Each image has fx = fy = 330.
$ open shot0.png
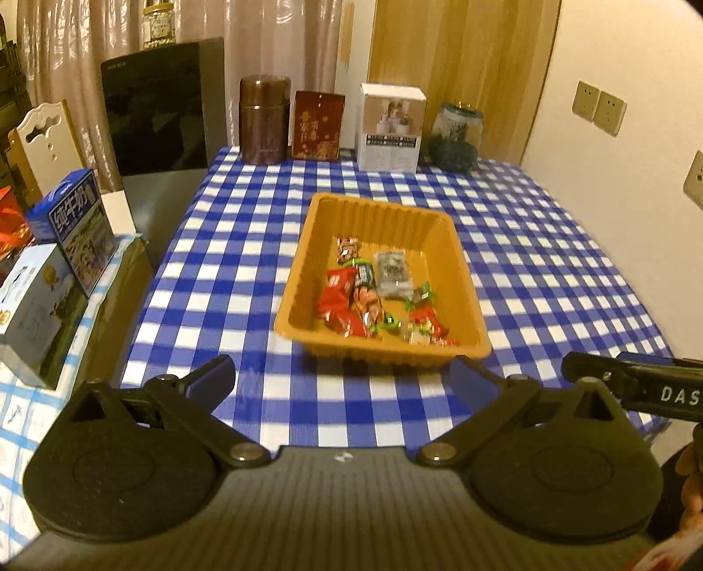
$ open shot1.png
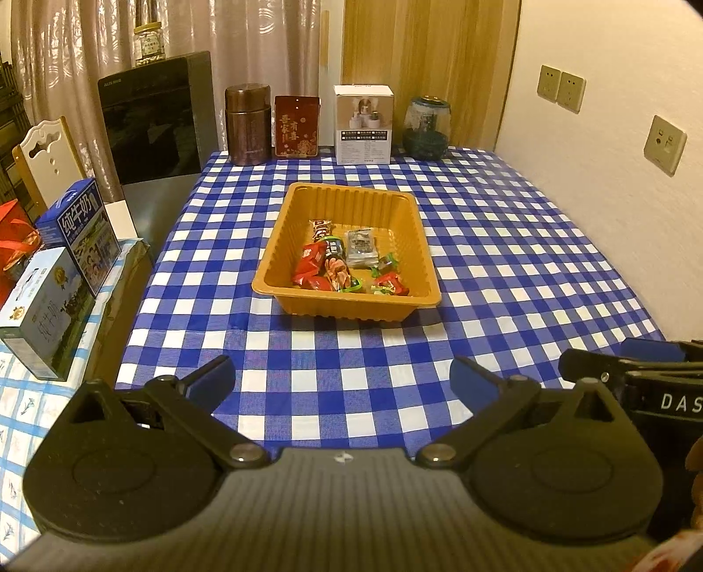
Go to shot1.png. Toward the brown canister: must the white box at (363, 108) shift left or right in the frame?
Left.
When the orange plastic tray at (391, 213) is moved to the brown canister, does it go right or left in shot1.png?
Left.
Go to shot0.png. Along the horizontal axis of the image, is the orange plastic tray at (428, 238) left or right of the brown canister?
Right.
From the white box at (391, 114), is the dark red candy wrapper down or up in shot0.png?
Down.
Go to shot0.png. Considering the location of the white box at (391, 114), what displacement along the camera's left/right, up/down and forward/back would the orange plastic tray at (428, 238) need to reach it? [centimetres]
3.3 cm left, then 28.1 cm up, then 11.8 cm forward.
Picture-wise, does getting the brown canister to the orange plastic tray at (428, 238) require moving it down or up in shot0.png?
Down.
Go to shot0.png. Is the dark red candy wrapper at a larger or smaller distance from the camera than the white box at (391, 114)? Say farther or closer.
Closer.
